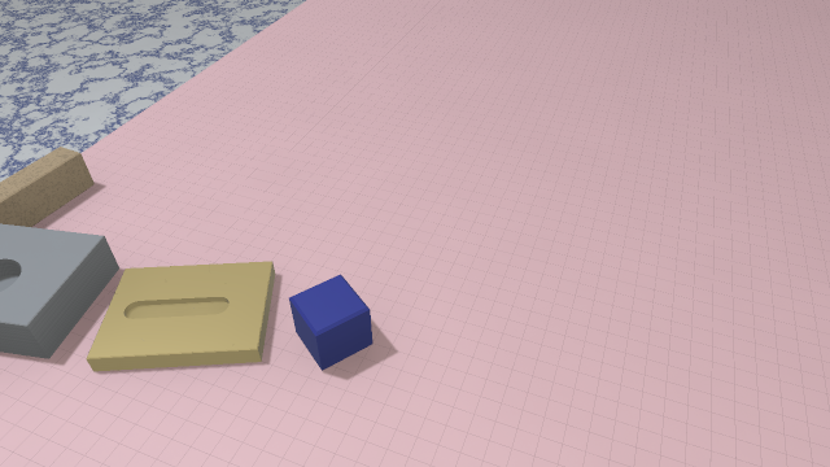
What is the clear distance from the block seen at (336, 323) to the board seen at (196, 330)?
0.7 in
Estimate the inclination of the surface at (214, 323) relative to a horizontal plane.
0°
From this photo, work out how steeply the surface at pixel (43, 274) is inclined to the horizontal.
0°
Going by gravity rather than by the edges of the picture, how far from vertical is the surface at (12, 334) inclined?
0°
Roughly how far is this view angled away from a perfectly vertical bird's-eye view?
49°
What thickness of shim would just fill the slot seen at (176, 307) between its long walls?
0.5 in
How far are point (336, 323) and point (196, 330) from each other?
3.2 in
